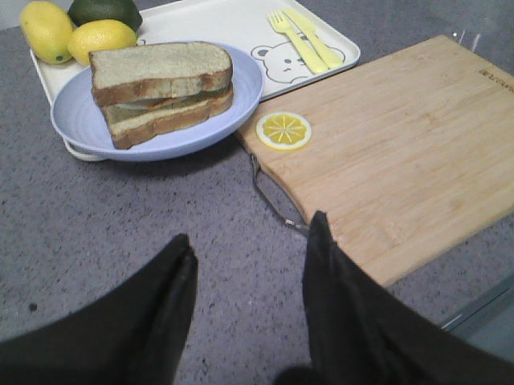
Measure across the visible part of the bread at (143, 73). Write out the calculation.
Real size ~ 13.5 cm
Edge pixels: (92, 79), (231, 63)
Apparent size = sqrt((231 - 92)**2 + (79 - 63)**2) = 140 px
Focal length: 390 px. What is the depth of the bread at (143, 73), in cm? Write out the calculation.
Distance from the camera = focal length * real size / apparent size = 390 * 13.5 / 140 = 37.6 cm
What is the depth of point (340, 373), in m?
0.089
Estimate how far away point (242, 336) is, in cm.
29.1
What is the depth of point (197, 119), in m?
0.406
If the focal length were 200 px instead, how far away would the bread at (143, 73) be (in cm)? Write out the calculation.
Distance from the camera = focal length * real size / apparent size = 200 * 13.5 / 140 = 19.3 cm
